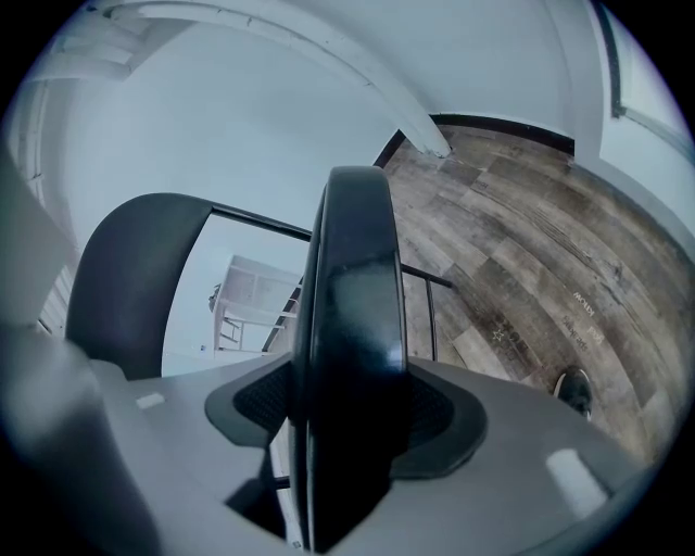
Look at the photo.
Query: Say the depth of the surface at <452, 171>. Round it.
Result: approx. 65 cm
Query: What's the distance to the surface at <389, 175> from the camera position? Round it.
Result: approx. 103 cm
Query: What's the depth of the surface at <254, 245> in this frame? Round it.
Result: approx. 124 cm
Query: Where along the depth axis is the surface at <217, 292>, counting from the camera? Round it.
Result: approx. 127 cm
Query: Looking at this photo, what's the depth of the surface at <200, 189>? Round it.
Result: approx. 83 cm
